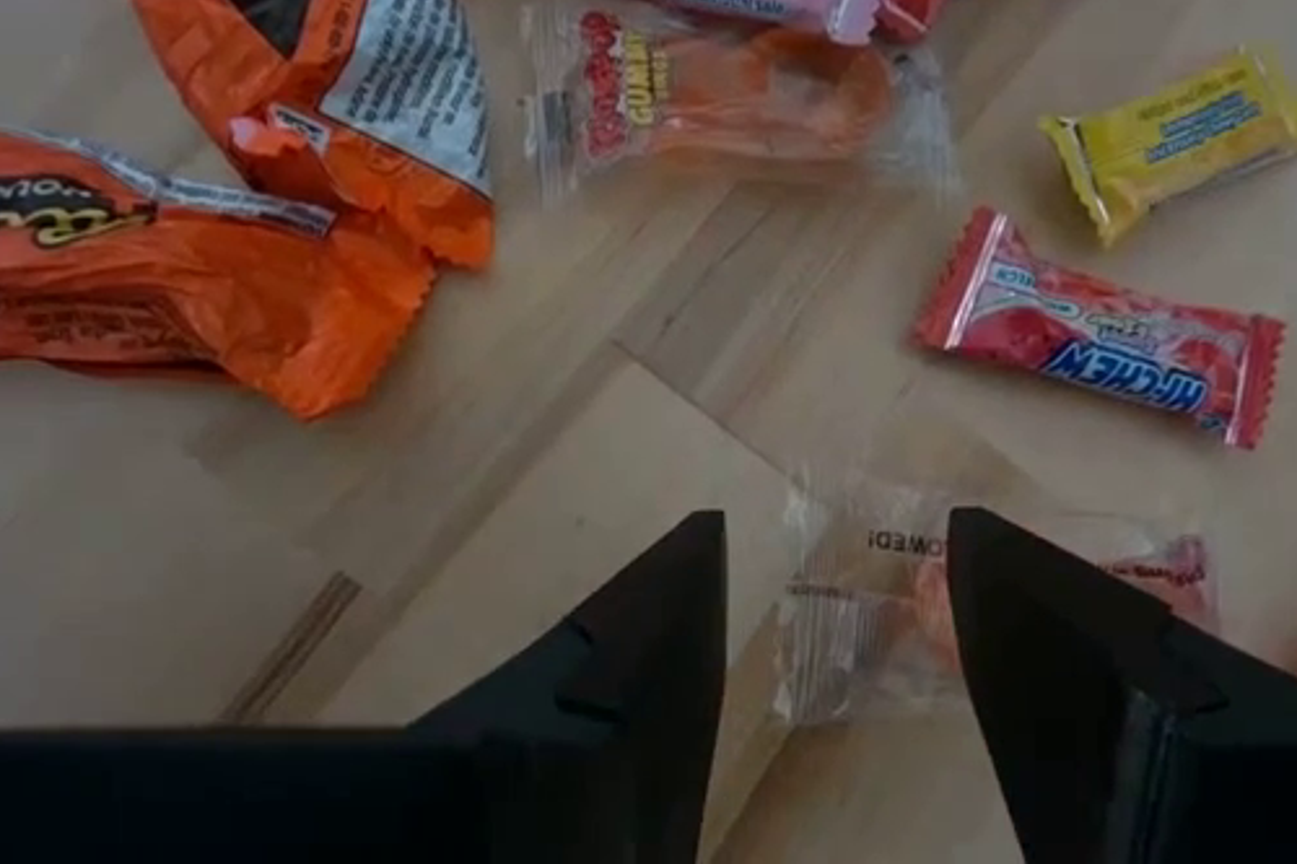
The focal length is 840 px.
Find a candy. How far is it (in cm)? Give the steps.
Pixel: (1023, 315)
Edges: (945, 273), (1271, 379)
Apparent size = √((1271 - 945)² + (379 - 273)²) = 343 px
Physical size ≈ 6.0 cm
Distance from the camera = focal length × physical size / apparent size = 840 × 6.0 / 343 = 14.7 cm
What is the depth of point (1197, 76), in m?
0.152
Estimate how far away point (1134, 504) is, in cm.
14.3
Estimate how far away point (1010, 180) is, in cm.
15.2
